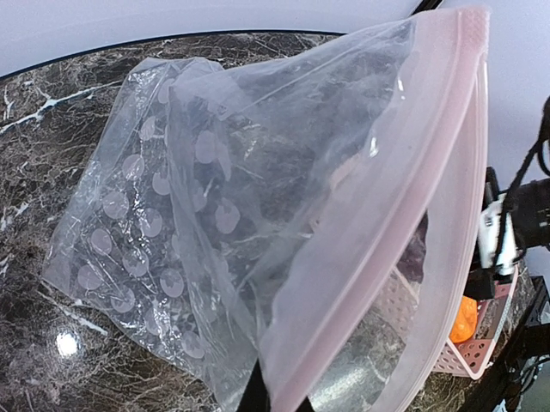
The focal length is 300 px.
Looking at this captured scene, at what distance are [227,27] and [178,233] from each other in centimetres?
39.1

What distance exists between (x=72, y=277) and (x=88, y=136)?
16.6cm

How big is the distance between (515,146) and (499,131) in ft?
0.165

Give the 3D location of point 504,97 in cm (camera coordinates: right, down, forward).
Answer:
(53.6, -24.9, 48.3)

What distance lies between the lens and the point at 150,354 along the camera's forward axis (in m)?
0.238

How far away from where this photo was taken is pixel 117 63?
35.1cm

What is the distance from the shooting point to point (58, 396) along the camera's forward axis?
190mm

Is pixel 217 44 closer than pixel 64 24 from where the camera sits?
No

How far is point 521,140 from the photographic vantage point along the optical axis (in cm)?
47.4

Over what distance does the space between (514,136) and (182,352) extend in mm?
738

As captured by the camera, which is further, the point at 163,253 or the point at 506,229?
the point at 163,253

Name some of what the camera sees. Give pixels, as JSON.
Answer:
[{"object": "clear zip-top bag", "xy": [215, 189]}, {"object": "basket", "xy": [468, 356]}]

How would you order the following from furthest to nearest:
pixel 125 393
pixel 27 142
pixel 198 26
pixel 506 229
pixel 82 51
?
pixel 198 26, pixel 82 51, pixel 27 142, pixel 506 229, pixel 125 393

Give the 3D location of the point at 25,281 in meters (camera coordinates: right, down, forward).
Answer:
(-0.243, 0.075, 0.220)

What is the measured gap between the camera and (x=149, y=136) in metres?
0.325

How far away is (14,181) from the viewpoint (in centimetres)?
24.9

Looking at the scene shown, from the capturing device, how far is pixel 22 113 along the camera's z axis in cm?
27.9

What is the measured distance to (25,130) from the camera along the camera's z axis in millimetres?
273
